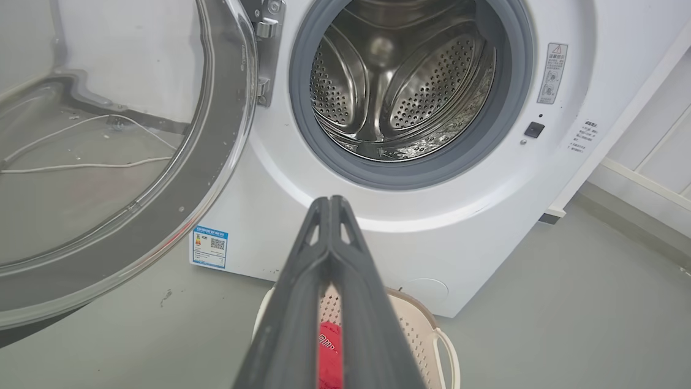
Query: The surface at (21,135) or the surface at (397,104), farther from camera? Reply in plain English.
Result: My answer is the surface at (397,104).
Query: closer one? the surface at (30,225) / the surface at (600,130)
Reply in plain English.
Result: The surface at (30,225).
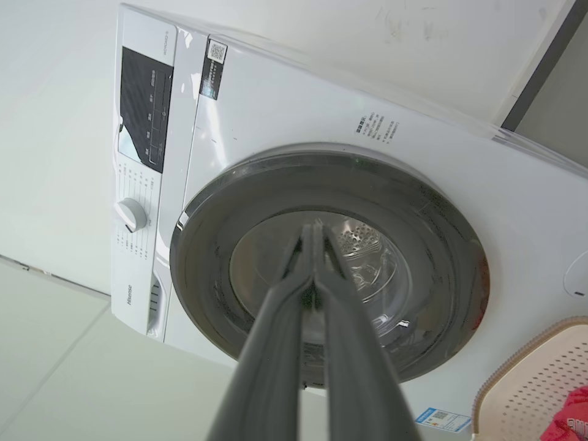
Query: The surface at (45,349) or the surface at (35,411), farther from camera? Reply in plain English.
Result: My answer is the surface at (45,349).
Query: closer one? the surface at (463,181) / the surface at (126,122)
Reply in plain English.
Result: The surface at (463,181).
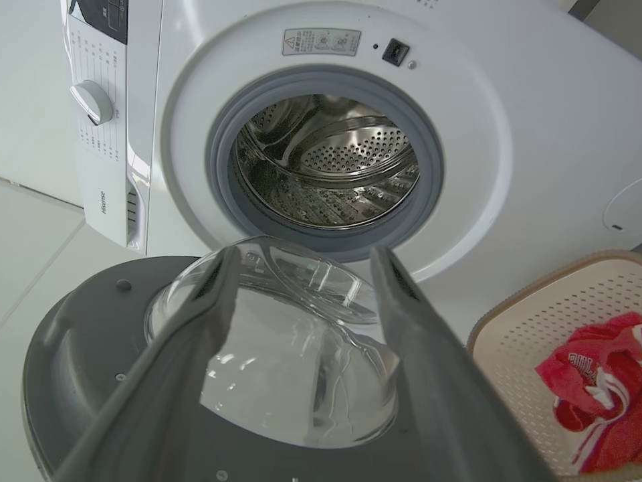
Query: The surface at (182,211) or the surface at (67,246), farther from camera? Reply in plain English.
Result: My answer is the surface at (67,246).
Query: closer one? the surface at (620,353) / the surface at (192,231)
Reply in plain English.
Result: The surface at (620,353).
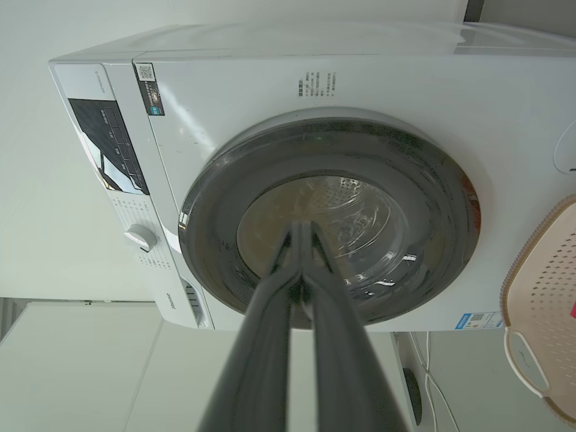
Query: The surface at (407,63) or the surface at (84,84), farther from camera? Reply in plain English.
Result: My answer is the surface at (84,84).
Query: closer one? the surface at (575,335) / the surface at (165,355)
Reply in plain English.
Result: The surface at (575,335).
